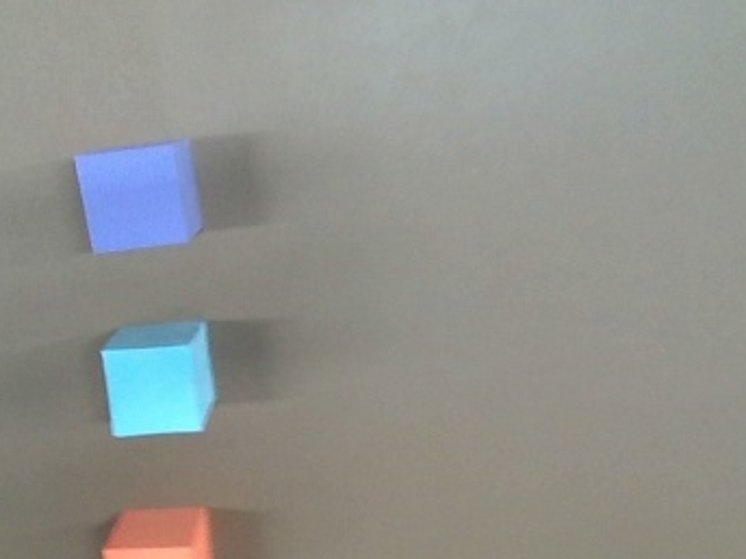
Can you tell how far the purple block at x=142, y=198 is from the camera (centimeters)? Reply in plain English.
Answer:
The purple block at x=142, y=198 sits 51.3 centimeters from the camera.
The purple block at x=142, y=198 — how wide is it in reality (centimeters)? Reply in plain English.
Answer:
The breadth of the purple block at x=142, y=198 is about 7.4 centimeters.
